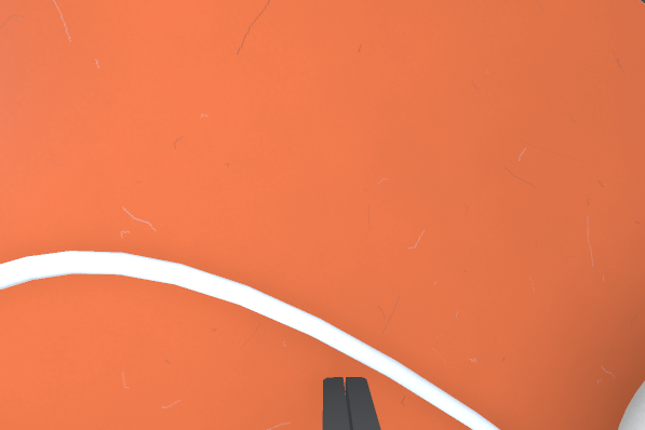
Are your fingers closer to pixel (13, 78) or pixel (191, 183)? pixel (191, 183)
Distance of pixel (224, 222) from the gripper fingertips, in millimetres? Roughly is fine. around 52 mm
